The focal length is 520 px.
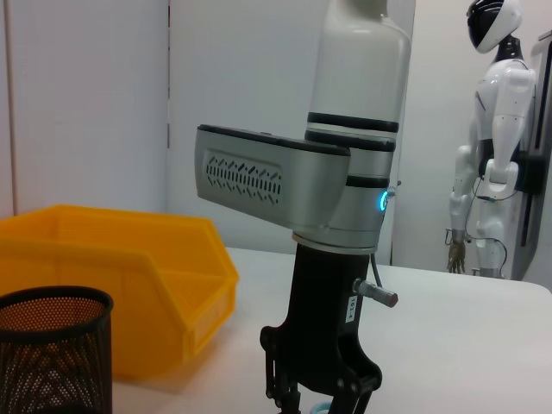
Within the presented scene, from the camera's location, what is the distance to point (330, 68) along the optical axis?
280 millimetres

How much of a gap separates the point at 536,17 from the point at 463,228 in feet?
3.232

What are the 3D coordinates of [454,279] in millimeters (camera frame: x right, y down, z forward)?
(270, 103, 772)

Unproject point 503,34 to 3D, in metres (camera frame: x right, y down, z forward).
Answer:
(0.837, -0.627, 1.906)

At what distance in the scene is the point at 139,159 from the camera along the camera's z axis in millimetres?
818

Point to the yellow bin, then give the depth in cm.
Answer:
[113, 285], 43.7 cm

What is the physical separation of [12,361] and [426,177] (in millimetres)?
2515

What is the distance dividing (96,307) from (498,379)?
0.364 metres

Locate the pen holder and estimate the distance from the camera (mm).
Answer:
(52, 346), 315 mm

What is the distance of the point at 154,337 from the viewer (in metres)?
0.439

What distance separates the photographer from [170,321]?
0.429m

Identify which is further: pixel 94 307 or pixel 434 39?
pixel 434 39

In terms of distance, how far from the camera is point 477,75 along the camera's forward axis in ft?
8.166

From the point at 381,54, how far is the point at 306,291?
0.137m

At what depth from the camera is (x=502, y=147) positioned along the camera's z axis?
1788 mm

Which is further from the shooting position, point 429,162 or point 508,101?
point 429,162

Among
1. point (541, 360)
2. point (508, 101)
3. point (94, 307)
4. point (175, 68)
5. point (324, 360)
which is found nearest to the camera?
point (324, 360)

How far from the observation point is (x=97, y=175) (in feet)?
2.297

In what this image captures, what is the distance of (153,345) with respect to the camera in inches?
17.38
